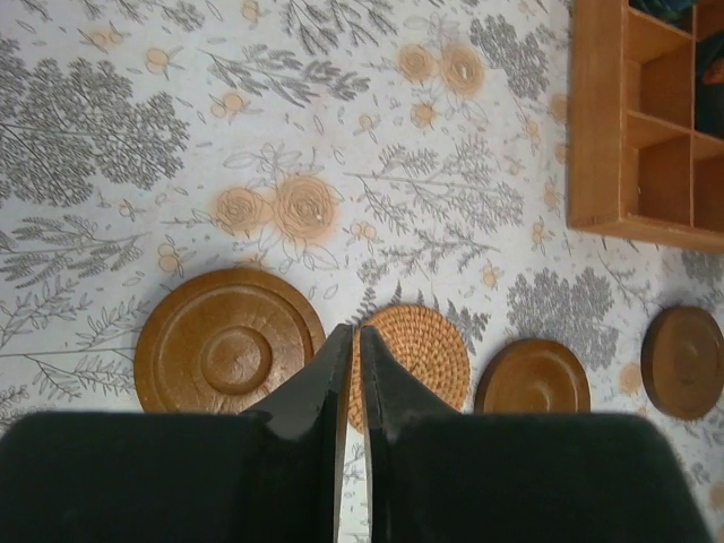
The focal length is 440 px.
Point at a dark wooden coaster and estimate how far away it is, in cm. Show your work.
Position in the image: (234, 330)
Edge pixels: (140, 399), (295, 289)
Apparent span = √((295 - 140)² + (399 - 289)²) = 190 px
Real span ≈ 10.4 cm
Distance = focal length × real span / apparent span = 440 × 10.4 / 190 = 24.1 cm
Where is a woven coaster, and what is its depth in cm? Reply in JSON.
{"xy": [423, 339], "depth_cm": 30.7}
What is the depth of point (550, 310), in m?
0.363
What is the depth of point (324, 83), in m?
0.294
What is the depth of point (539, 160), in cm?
36.5
